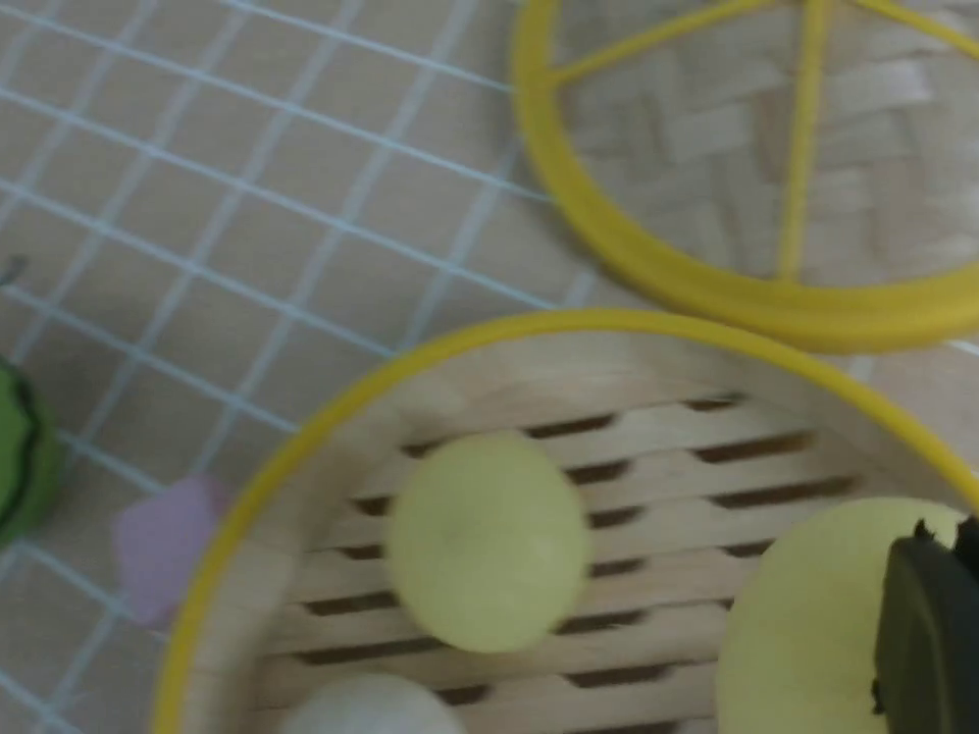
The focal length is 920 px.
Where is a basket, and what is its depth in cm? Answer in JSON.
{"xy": [714, 436], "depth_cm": 27.4}
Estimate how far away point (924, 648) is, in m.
0.089
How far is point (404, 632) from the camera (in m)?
0.267
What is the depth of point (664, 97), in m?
0.301
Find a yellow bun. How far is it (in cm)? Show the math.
Location: (487, 538)
Opposite edges: (412, 614), (563, 474)
Size in pixels = √((563 − 412)² + (614 − 474)²) = 206 px
Real size ≈ 5.2 cm
Distance = focal length × real size / size in pixels = 920 × 5.2 / 206 = 23.2 cm
